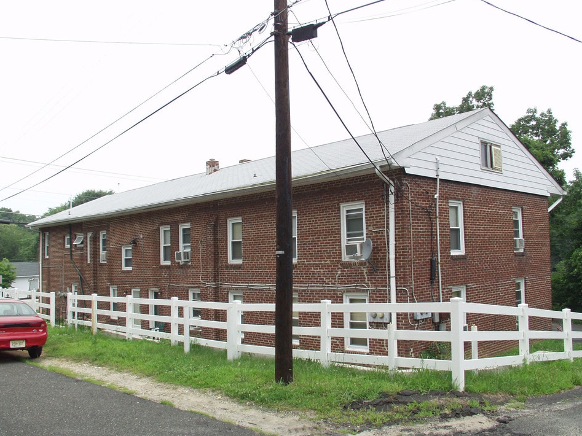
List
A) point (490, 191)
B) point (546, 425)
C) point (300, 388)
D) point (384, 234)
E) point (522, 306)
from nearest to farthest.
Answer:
point (546, 425) < point (300, 388) < point (522, 306) < point (384, 234) < point (490, 191)

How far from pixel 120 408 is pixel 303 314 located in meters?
8.02

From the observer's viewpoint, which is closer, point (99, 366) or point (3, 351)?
point (99, 366)

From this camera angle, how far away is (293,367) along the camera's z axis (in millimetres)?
9151

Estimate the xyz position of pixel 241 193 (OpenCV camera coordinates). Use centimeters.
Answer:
(-156, -76, 1656)

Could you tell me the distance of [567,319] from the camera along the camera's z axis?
11285 millimetres

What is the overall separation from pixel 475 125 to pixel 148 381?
11.8 metres

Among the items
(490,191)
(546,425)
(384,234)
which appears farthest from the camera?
(490,191)

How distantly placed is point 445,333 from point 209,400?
3.62m

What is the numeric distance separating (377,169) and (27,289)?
5720cm

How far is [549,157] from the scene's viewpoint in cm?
3193

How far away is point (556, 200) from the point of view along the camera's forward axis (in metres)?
19.9

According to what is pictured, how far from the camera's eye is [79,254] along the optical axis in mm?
26112

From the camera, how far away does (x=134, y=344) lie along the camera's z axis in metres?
12.5

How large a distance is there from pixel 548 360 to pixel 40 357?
11.2 m

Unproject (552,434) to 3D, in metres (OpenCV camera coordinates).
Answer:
(2.97, 2.46, 5.99)

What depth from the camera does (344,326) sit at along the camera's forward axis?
45.1 feet

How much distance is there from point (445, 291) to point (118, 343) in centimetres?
836

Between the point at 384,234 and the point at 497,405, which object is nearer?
the point at 497,405

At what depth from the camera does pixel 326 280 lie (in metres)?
14.4

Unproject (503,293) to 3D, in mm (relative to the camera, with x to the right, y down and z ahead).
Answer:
(6598, 2355, 16356)

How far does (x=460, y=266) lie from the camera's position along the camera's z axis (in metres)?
14.5
